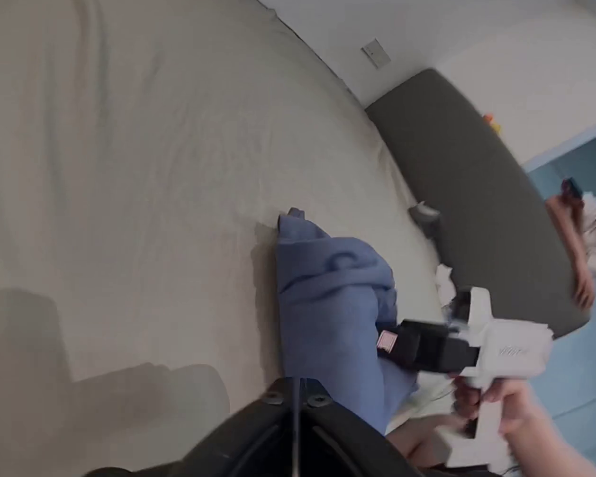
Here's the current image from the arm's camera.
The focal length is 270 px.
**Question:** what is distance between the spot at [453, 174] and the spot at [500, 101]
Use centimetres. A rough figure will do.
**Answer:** 54cm.

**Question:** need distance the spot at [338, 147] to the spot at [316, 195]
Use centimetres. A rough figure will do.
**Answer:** 26cm.

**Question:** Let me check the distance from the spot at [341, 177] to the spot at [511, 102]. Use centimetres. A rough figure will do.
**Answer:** 120cm.

